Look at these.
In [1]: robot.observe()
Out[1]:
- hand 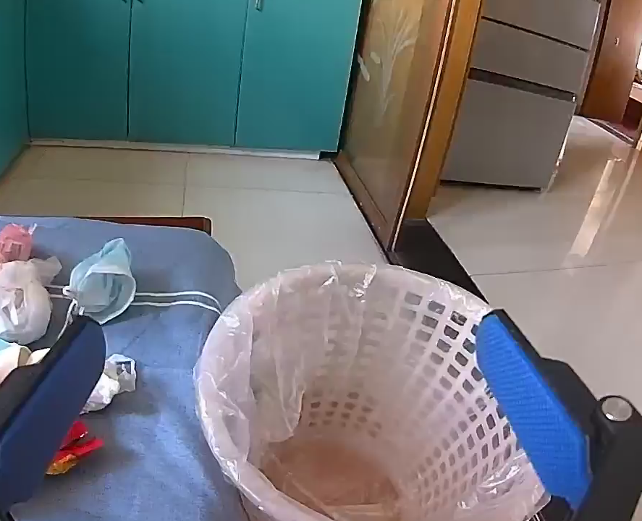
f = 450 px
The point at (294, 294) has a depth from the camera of 0.387 meters.
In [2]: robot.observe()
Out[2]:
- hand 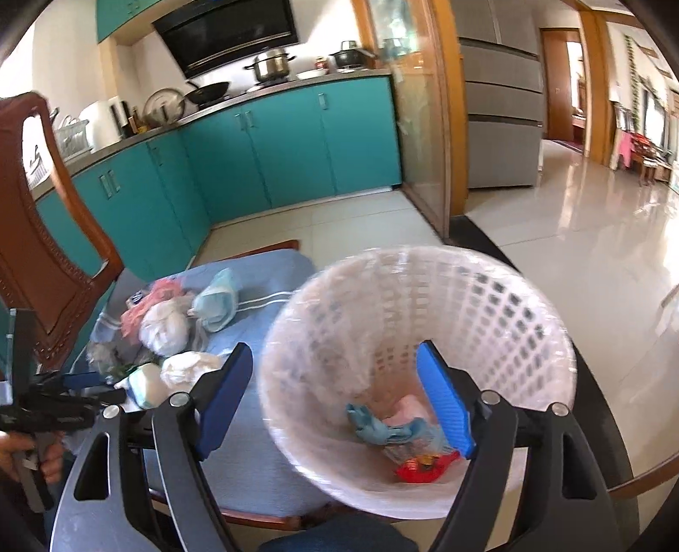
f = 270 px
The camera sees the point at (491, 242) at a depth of 1.061 meters.
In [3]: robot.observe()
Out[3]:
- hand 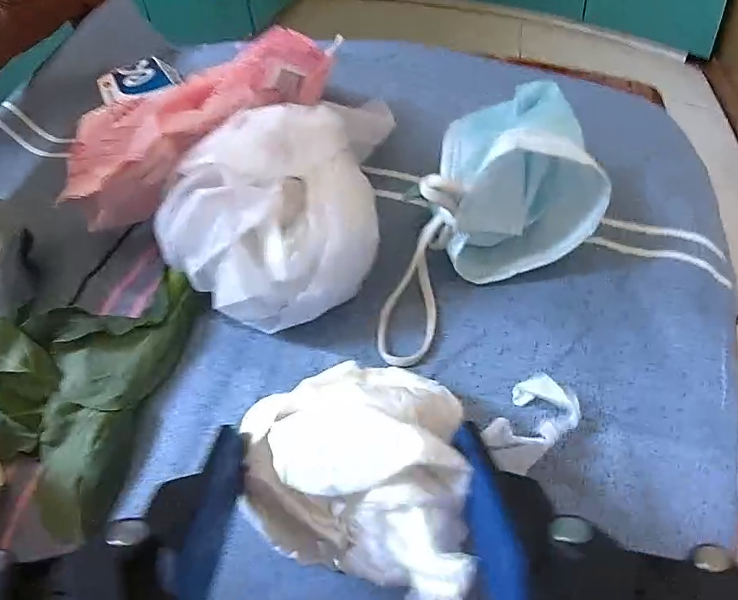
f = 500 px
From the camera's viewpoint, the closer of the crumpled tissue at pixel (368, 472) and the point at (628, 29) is the crumpled tissue at pixel (368, 472).
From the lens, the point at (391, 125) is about 0.204 meters away.
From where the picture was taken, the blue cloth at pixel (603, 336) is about 0.159 meters away.
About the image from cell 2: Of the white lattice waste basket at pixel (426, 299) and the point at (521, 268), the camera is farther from the point at (521, 268).
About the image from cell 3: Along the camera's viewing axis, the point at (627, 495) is 0.126 meters out.
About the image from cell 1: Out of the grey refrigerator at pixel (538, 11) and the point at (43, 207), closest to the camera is the point at (43, 207).
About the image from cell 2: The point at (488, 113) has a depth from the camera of 1.155 meters.
